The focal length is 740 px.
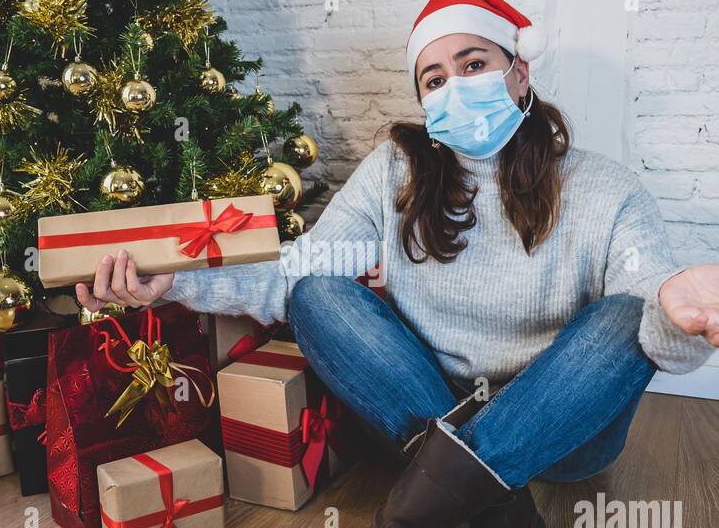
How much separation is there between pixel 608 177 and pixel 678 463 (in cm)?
68

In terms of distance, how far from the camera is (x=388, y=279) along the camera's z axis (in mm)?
1436

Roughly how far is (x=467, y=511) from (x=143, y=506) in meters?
0.53

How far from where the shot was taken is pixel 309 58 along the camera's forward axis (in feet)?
7.11

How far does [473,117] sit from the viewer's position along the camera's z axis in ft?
4.36

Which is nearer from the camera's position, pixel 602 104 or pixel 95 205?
pixel 95 205

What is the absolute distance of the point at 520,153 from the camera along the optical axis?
4.48 feet

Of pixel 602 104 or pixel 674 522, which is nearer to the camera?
pixel 674 522

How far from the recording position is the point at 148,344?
1368 millimetres

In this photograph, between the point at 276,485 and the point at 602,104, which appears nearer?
the point at 276,485

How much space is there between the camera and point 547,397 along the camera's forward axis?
1.08 metres

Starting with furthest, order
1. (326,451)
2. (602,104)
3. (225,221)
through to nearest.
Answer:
(602,104) > (326,451) > (225,221)

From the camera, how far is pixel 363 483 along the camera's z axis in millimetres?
1502

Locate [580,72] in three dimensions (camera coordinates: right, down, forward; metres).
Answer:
(0.55, -0.47, 1.89)

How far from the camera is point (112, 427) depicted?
4.31ft

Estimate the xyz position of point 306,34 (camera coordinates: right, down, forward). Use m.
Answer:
(-0.16, -0.66, 2.16)

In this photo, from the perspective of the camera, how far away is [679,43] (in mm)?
1794

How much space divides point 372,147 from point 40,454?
1204 millimetres

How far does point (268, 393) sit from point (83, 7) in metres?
0.93

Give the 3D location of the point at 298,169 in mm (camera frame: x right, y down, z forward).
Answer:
(-155, -235, 1863)

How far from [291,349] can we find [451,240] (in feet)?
1.35

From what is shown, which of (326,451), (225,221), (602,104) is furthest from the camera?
(602,104)

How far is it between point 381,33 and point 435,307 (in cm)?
99
